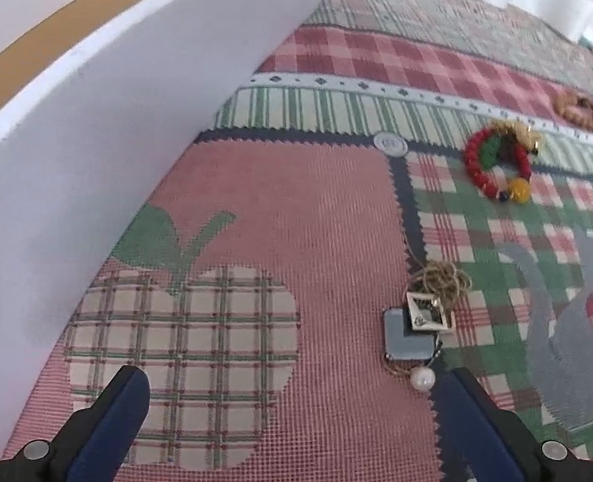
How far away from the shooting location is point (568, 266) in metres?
0.201

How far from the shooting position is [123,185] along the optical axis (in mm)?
165

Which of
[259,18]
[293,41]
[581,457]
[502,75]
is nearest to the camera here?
[581,457]

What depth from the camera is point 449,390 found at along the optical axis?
97mm

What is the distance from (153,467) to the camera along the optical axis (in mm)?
122

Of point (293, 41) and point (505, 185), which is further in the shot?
point (293, 41)

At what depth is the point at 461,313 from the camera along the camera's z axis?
6.95 inches

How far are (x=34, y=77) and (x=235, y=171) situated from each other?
0.227 m

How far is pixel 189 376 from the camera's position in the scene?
0.147m

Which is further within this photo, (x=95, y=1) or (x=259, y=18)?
(x=95, y=1)

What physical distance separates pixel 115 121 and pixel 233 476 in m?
0.151

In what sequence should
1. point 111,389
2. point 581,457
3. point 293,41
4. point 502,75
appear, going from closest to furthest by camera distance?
point 111,389 → point 581,457 → point 293,41 → point 502,75

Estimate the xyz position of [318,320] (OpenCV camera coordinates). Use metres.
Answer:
(0.010, 0.036, 0.167)

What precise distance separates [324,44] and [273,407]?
0.282 meters

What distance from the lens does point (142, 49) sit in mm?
133

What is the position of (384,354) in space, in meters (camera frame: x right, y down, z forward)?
(0.040, 0.051, 0.161)

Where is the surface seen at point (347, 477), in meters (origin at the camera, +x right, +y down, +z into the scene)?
(0.021, 0.094, 0.128)

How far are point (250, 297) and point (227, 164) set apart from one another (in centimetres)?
8.2

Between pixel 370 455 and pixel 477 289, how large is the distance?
0.104 meters

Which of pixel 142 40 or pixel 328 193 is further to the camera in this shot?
pixel 328 193

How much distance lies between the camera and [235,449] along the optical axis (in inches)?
5.15

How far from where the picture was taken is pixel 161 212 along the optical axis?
0.188 m

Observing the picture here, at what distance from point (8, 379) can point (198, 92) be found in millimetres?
176
